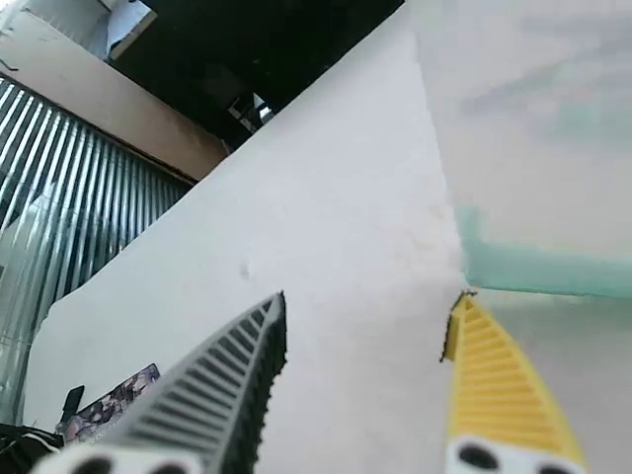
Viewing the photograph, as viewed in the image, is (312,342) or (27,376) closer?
(312,342)

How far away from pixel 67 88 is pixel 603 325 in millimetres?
1144

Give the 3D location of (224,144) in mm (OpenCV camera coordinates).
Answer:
(-324, -334, 1577)

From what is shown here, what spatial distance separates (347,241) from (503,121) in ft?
0.494

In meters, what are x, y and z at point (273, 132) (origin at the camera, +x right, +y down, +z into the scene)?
(-0.052, -0.128, 0.537)

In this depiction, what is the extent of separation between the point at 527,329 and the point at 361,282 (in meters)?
0.123

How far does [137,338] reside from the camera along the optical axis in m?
0.492

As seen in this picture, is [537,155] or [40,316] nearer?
[537,155]

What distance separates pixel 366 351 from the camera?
31.0cm

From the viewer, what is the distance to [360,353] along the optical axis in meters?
0.312

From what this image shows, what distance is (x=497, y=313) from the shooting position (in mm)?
268

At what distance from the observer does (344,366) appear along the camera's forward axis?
0.315 meters

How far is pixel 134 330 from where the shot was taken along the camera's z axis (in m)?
0.503

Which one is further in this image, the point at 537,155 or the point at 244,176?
the point at 244,176

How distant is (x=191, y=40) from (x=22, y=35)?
2.292ft

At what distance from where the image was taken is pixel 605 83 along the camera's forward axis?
30.0 centimetres

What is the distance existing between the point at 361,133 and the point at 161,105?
3.672ft

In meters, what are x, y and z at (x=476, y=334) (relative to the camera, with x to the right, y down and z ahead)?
(0.043, 0.025, 0.119)

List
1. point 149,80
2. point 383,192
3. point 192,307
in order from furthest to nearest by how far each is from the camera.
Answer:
point 149,80, point 192,307, point 383,192

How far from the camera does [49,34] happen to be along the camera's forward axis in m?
1.116

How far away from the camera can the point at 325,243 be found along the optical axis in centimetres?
38.8

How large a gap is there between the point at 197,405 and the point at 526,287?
23.1cm

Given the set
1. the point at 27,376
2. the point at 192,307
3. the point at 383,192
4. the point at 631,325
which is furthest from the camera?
the point at 27,376
